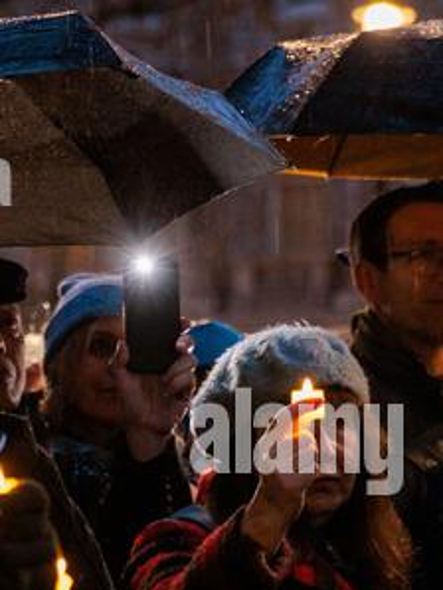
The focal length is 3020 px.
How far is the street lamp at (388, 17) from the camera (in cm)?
1104.5
